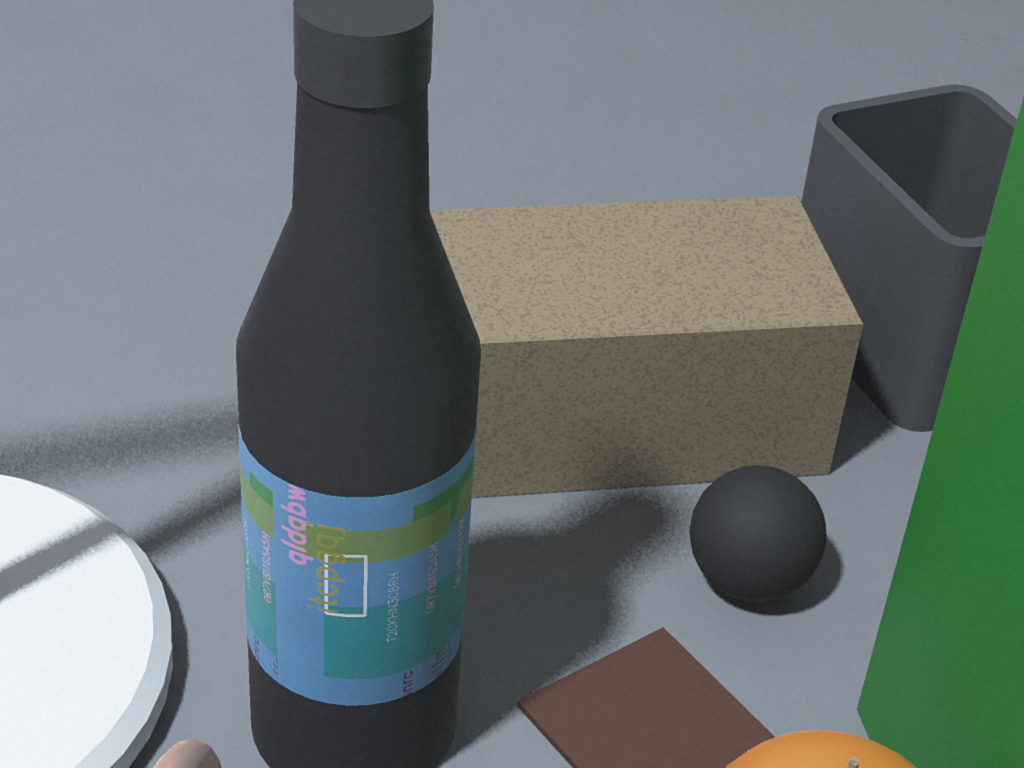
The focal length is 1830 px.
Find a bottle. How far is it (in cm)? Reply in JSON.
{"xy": [357, 416], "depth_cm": 42.6}
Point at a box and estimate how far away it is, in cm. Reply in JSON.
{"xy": [651, 341], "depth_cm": 58.3}
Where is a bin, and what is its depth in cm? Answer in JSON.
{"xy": [897, 238], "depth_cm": 63.0}
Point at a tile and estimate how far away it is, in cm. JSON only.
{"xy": [644, 711], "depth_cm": 54.2}
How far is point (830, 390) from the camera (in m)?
0.609
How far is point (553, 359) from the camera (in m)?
0.581
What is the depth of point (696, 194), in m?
0.768
